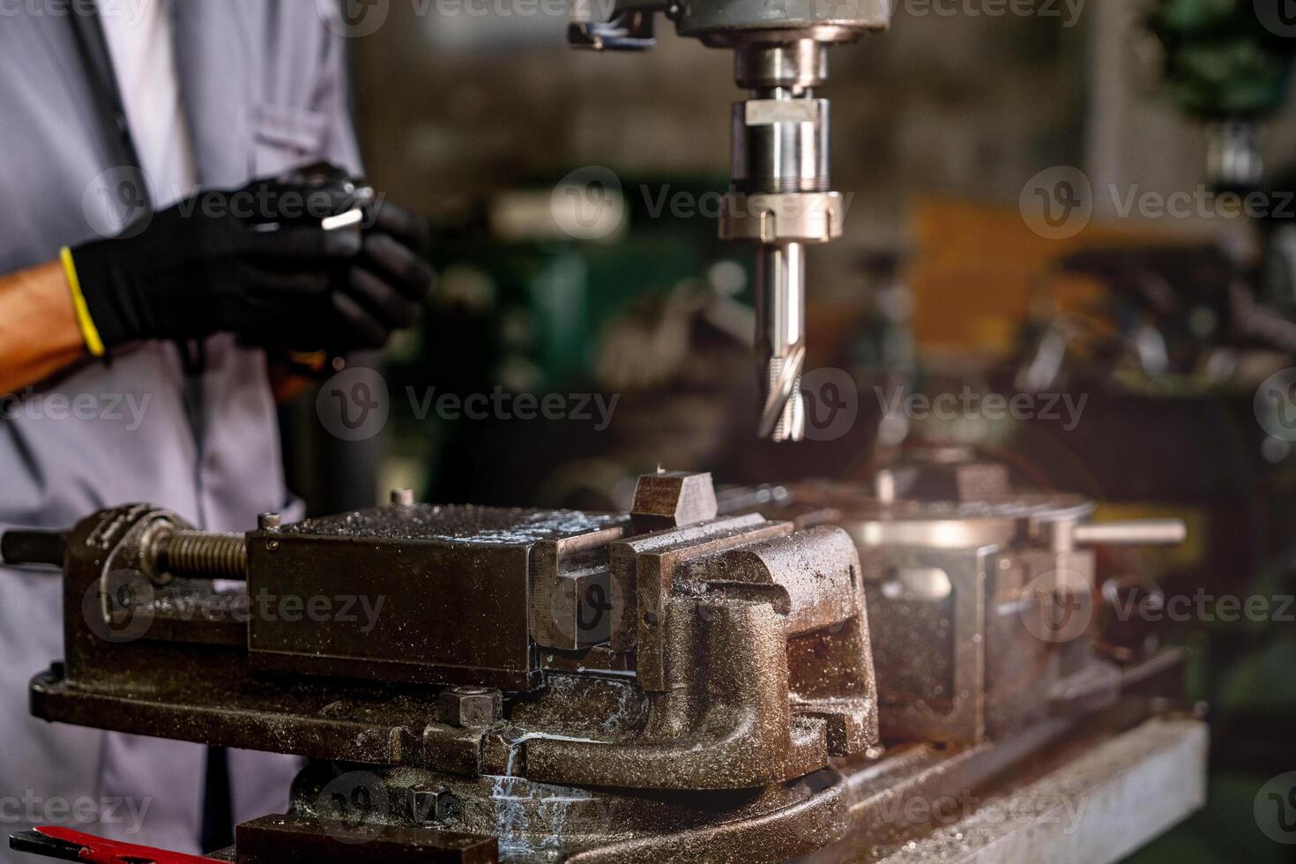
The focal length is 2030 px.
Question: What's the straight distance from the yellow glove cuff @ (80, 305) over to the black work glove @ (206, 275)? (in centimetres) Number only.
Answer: 8.1

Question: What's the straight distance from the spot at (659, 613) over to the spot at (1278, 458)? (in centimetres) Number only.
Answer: 108.8

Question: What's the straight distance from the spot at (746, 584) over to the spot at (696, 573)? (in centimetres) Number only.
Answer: 2.6

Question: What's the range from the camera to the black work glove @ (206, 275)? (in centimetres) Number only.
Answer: 128.7

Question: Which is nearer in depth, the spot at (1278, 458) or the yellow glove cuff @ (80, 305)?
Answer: yellow glove cuff @ (80, 305)

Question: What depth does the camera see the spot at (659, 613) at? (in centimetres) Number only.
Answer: 101.6

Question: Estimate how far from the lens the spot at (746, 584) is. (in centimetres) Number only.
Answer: 103.2

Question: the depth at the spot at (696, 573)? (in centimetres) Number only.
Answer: 103.2

